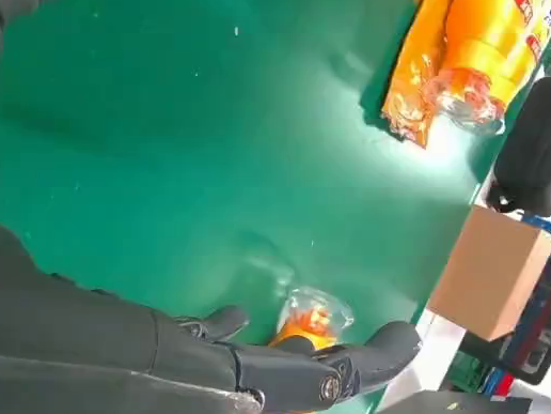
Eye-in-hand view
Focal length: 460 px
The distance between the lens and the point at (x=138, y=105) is 23.4 centimetres.
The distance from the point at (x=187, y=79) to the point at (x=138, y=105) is 3.2 centimetres.
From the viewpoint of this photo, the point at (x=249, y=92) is 28.9 centimetres away.
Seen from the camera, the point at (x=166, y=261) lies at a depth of 28.8 centimetres.
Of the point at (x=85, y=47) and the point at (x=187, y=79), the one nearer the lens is the point at (x=85, y=47).
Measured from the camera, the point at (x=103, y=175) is 23.4 centimetres away.
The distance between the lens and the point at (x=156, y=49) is 23.0 centimetres.
